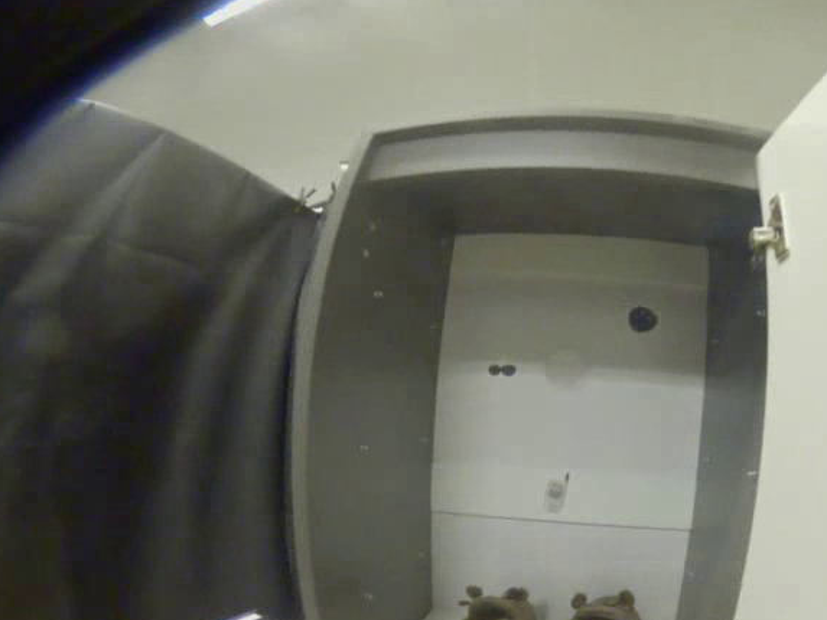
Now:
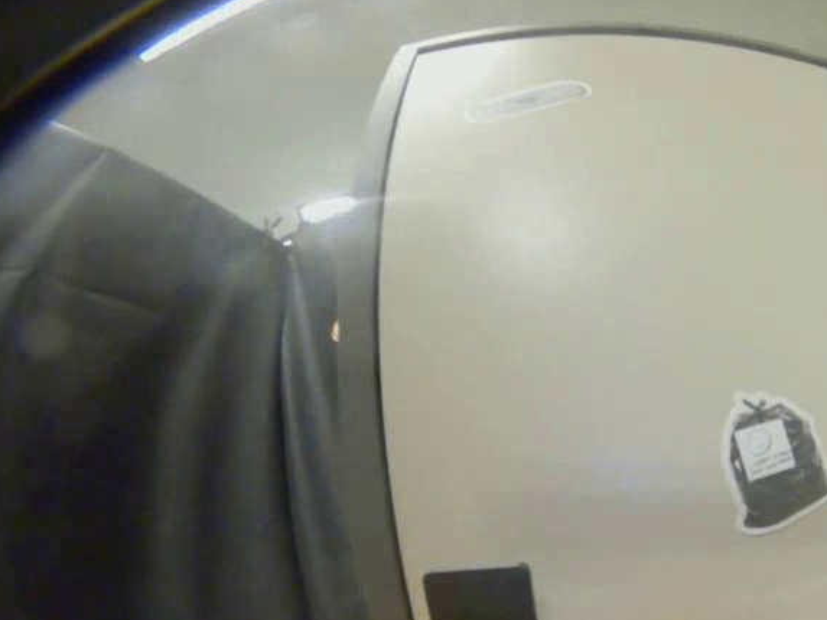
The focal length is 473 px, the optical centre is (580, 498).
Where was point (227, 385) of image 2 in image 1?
[250, 323]
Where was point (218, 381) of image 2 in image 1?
[243, 319]
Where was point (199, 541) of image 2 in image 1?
[203, 453]
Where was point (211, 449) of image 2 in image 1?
[227, 376]
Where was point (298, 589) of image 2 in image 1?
[278, 503]
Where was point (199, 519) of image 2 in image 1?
[206, 435]
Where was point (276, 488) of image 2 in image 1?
[276, 415]
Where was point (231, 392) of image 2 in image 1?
[253, 330]
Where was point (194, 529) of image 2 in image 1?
[200, 443]
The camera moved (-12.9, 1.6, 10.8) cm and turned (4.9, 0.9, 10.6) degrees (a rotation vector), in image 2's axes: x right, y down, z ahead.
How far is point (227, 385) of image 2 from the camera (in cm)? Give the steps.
Same point in image 1: (250, 323)
Lens distortion: too large to triangulate
Estimated depth: about 70.8 cm
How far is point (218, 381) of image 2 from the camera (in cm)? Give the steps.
Same point in image 1: (243, 319)
Lens distortion: too large to triangulate
Estimated depth: about 68.7 cm
